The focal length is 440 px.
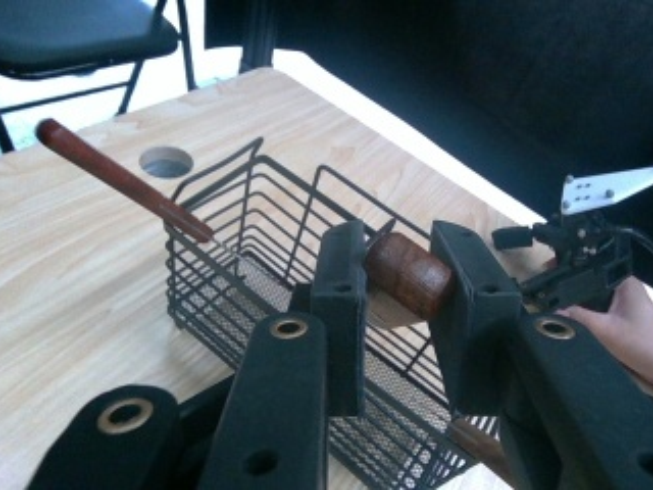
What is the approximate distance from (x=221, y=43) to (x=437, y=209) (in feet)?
3.976

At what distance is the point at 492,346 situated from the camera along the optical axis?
78mm

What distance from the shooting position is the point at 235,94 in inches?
21.90

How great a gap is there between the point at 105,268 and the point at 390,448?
0.256m

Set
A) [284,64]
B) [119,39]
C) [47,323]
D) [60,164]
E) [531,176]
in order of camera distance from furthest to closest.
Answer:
[284,64], [531,176], [119,39], [60,164], [47,323]

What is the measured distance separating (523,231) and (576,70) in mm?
863

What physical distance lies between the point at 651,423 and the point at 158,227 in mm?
392

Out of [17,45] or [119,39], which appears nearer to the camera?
[17,45]

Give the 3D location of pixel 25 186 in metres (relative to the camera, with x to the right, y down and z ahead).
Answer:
(-0.254, -0.049, 0.391)

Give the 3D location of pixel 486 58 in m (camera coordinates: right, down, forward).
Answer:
(0.453, -0.527, 1.218)

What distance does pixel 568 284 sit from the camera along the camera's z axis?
1.205 feet

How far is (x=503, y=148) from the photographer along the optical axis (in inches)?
51.56

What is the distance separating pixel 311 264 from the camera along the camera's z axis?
402mm

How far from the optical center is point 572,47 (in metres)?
1.064

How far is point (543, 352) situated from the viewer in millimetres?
64

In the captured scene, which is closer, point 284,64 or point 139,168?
point 139,168

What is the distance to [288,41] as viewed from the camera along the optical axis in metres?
1.606

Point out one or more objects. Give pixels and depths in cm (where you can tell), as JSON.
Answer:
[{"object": "wire basket", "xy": [229, 262]}, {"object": "wooden handle", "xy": [411, 274], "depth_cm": 8.9}]
